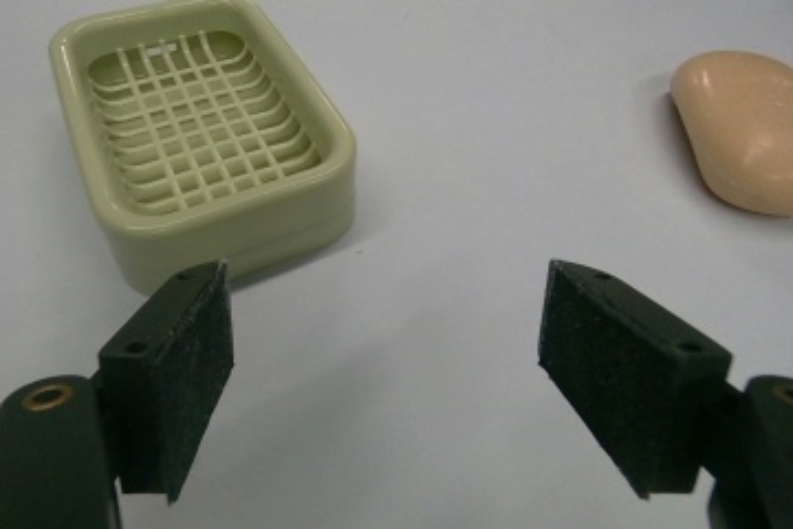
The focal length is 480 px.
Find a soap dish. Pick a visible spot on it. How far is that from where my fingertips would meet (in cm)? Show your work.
Where the fingertips would meet: at (377, 296), depth ~ 11.4 cm
Soap dish: at (212, 137), depth ~ 18.2 cm
Ahead = object depth - fingertip depth = 18.2 - 11.4 = 6.8 cm
Right of the fingertips ~ -5.7 cm
Down from the fingertips ~ -5.6 cm
Total distance = sqrt(ahead**2 + right**2 + down**2) = sqrt(6.8**2 + (-5.7)**2 + (-5.6)**2) = 10.5 cm
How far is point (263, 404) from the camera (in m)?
0.14
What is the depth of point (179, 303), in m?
0.08
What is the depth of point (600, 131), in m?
0.22
